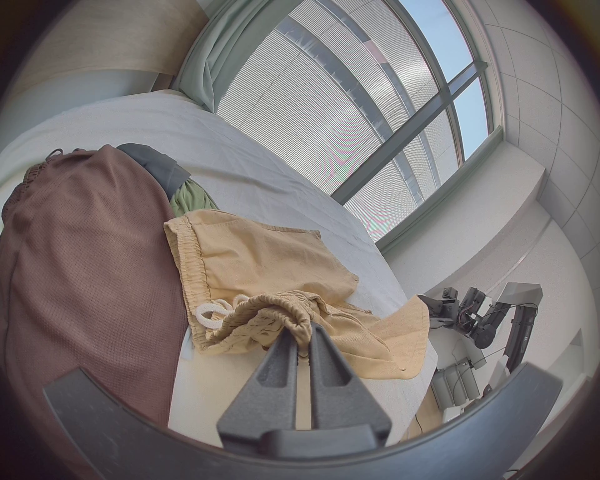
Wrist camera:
1. Please tell me the depth of the surface at (392,235) as seen from the camera. No need to be exact. Reply in plain English.
I'd estimate 77 inches.
2. Judging by depth only, is the surface at (243,179) nearer to the viewer than the surface at (384,117)? Reply YES or NO.
YES
3. Order the surface at (236,280) and the surface at (345,244) by distance to the camera: which is closest? Reply in plain English.
The surface at (236,280) is nearer the lens.
